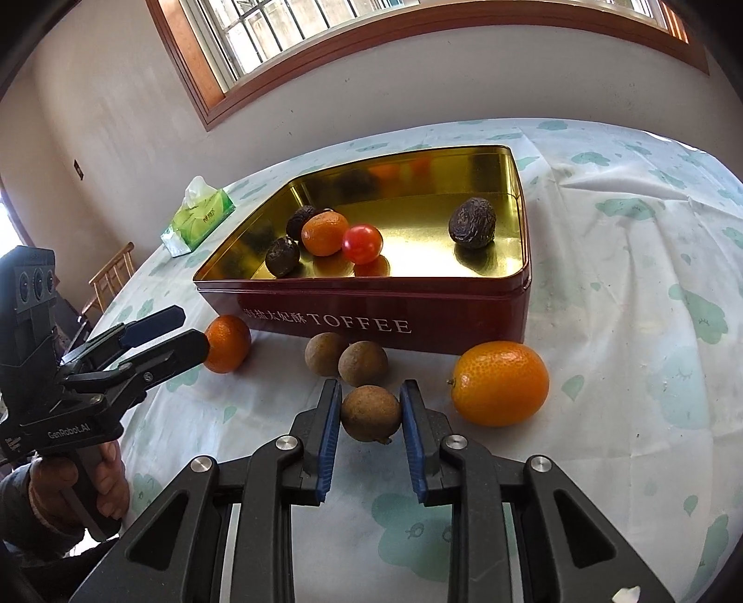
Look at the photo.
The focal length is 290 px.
1. I'd like the distance from the camera to the red tomato at x=362, y=241.
approx. 20.0 cm
2. What's the grasp width for the red tomato at x=362, y=241?
approx. 3.0 cm
3. Tell which is farther away: the shiny dark fruit at x=473, y=221 or the brown round fruit at x=370, y=411.
the shiny dark fruit
